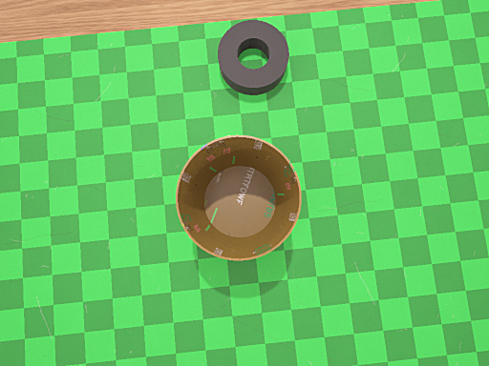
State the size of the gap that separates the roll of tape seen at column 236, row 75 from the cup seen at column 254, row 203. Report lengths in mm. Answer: 69 mm
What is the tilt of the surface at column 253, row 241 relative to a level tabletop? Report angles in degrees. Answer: 77 deg
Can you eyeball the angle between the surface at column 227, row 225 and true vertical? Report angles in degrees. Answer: 90 deg
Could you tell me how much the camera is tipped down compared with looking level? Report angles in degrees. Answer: 84 deg
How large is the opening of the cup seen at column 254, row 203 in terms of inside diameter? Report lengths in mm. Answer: 89 mm
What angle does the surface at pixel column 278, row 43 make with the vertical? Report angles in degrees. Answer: 90 deg
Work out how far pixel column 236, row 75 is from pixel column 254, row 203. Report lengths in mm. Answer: 125 mm
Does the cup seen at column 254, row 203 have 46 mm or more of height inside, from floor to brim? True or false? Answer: true
